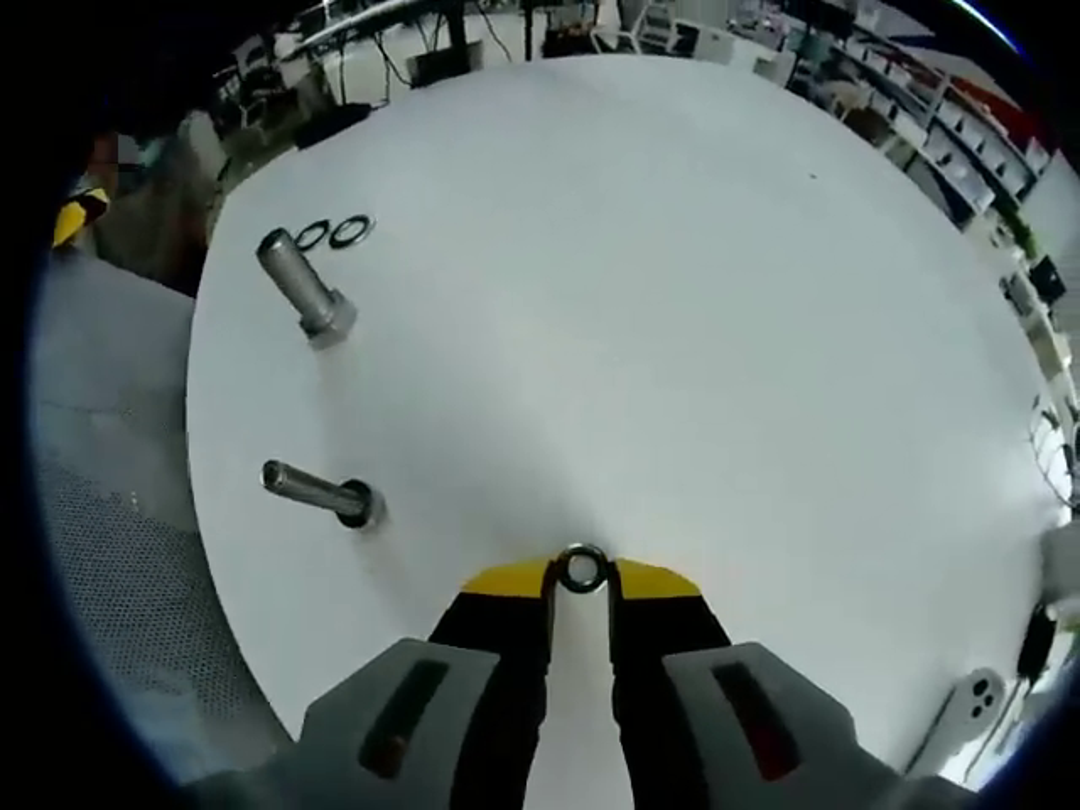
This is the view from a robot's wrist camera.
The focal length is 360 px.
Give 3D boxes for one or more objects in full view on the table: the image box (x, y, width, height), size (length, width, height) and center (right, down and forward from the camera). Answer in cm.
silver metal bolt: [262, 461, 121, 67], [1.7, 1.2, 6.4], [-7.1, 3.1, 10.5] cm

